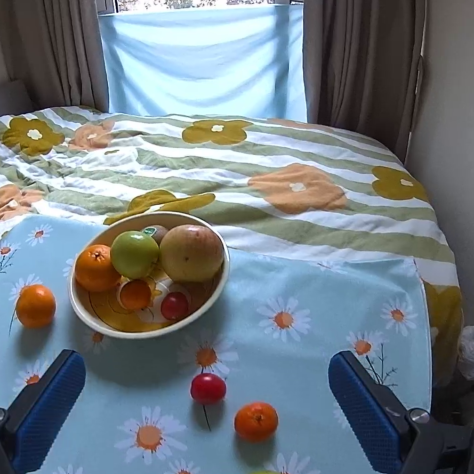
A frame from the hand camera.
the red fruit near (208, 387) physical width	33 millimeters
spatial distance the pale blue drape near (234, 60) to the red fruit near (208, 387)	1508 millimeters
the red fruit near (208, 387) z-depth	247 millimeters
